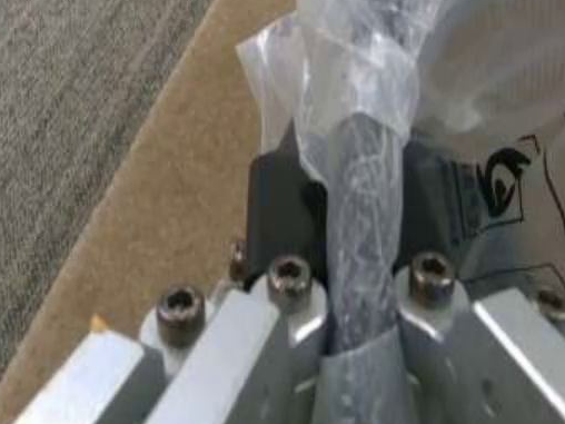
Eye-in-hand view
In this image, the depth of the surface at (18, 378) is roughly 39.9 cm.
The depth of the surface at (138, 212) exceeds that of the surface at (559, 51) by 24.1 cm.
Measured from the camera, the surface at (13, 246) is 43.7 cm away.
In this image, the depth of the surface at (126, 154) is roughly 47.0 cm.
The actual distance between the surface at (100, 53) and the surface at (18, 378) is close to 22.7 cm.
